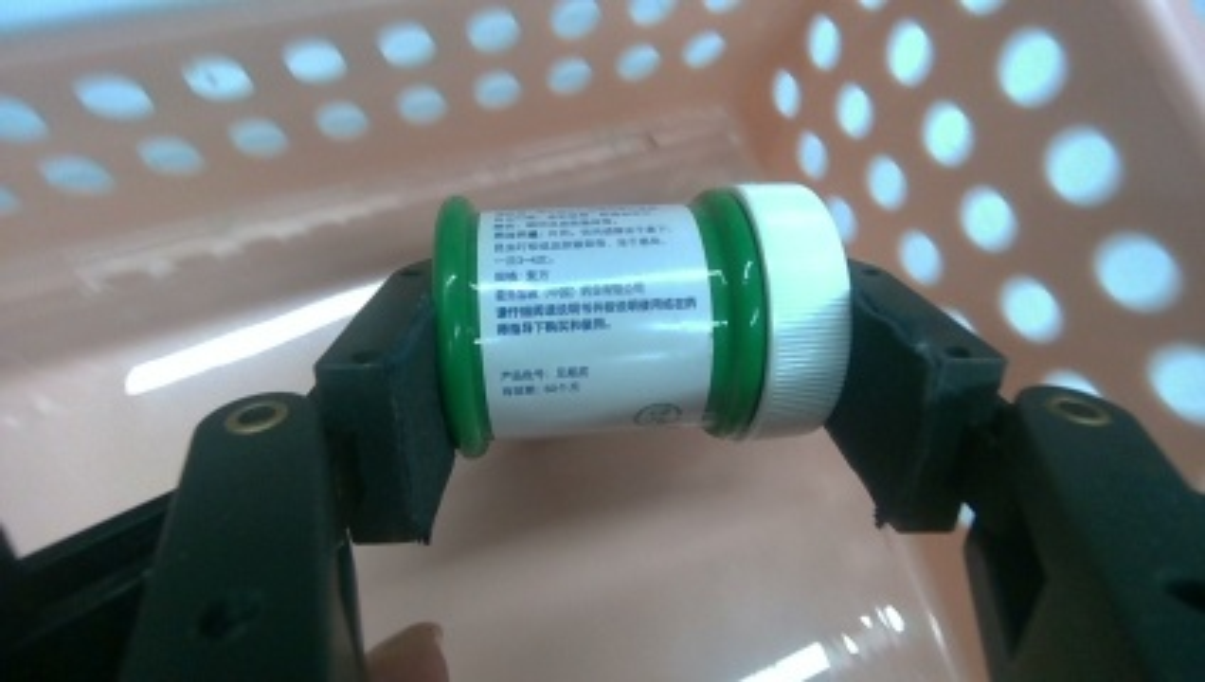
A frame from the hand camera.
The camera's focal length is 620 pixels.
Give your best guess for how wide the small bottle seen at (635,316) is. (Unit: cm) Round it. Around 3 centimetres, I'd say.
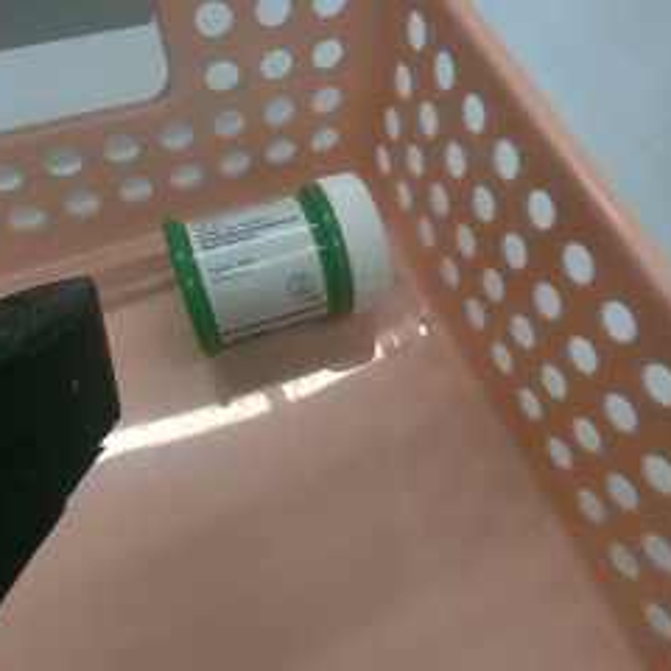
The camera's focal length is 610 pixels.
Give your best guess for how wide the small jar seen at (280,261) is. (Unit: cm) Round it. Around 3 centimetres, I'd say.
